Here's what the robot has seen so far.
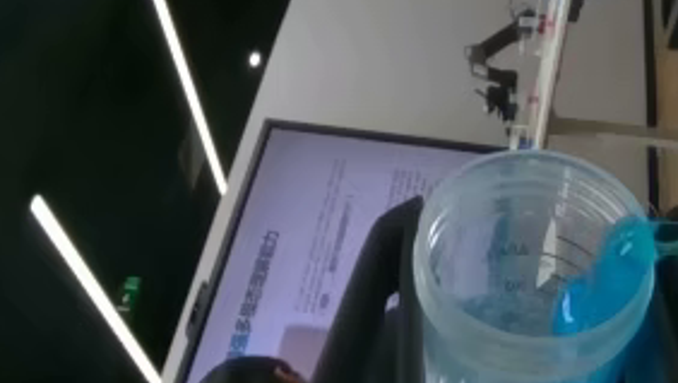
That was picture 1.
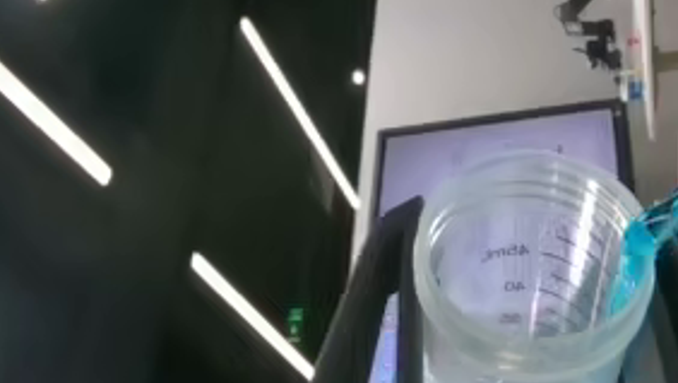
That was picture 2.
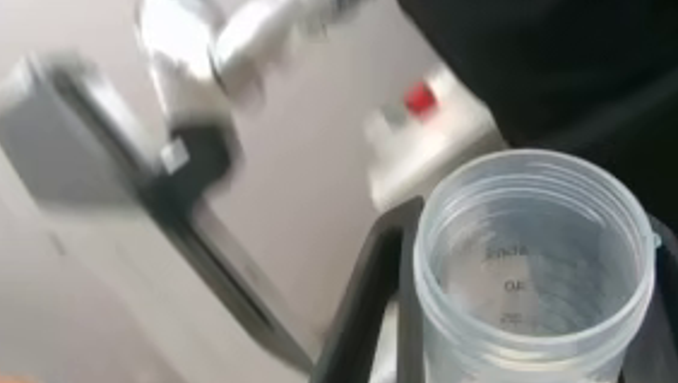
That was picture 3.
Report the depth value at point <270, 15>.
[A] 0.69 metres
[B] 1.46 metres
B
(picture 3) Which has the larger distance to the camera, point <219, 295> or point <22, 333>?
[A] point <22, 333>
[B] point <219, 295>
A
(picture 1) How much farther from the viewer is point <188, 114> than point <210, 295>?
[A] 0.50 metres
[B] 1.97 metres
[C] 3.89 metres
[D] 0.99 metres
B
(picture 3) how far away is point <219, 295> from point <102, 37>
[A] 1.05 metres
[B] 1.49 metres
B
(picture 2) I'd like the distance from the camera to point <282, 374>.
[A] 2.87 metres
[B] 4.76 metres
B
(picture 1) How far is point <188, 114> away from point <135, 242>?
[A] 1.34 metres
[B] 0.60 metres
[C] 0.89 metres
C
